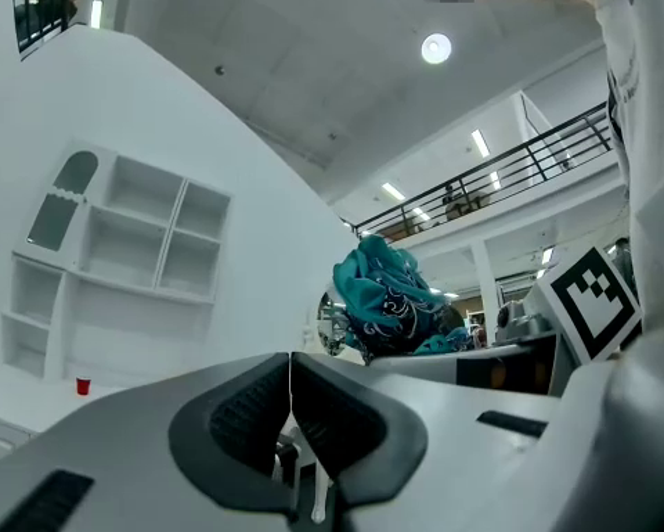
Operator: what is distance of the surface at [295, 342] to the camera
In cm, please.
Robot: 163.8 centimeters.
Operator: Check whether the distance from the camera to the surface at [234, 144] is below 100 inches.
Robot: Yes.
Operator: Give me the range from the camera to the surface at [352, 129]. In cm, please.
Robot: 514.9 centimeters.
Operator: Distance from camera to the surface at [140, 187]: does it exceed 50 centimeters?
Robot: Yes.
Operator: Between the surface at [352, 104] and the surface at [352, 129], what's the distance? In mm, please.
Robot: 762 millimeters.
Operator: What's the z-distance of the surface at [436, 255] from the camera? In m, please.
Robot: 4.408 meters.
